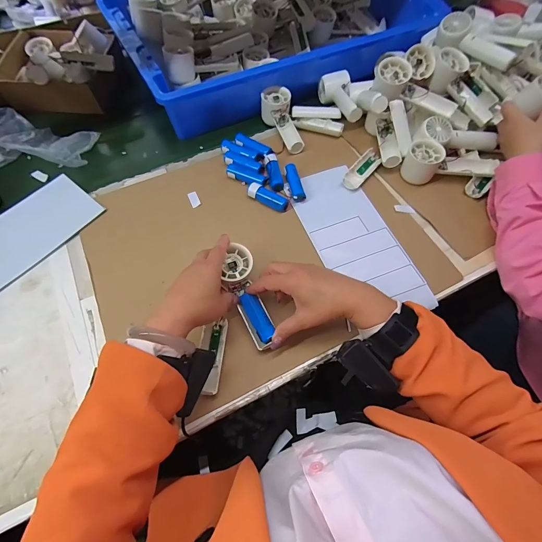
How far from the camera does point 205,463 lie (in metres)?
0.521

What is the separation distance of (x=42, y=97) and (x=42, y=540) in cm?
77.6

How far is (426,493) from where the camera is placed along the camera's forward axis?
21.3cm

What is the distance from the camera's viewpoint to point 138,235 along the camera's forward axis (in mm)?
520

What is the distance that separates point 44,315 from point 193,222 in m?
0.261

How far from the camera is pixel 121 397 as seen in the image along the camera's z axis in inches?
10.77

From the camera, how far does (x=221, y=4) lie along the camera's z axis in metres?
0.731

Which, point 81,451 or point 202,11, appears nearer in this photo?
point 81,451

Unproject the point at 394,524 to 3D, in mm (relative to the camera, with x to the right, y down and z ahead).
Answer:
(85, 174, 214)

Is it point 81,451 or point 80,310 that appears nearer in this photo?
point 81,451

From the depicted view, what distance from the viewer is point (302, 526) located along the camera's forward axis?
0.218 meters

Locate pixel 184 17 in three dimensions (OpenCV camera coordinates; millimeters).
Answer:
(-182, -531, 653)

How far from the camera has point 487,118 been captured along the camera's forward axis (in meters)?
0.544

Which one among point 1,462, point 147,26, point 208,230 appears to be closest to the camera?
point 1,462

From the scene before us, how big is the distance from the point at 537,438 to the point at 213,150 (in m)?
0.610

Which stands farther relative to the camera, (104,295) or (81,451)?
(104,295)

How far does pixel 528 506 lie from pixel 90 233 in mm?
595

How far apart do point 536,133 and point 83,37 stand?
847 millimetres

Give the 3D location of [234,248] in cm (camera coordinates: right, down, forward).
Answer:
(-5.2, -3.1, 44.1)

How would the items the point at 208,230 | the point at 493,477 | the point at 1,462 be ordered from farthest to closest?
the point at 208,230 > the point at 1,462 > the point at 493,477

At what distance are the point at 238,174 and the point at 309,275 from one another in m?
0.265

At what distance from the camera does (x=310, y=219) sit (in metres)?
0.521

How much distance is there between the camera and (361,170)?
0.562 metres
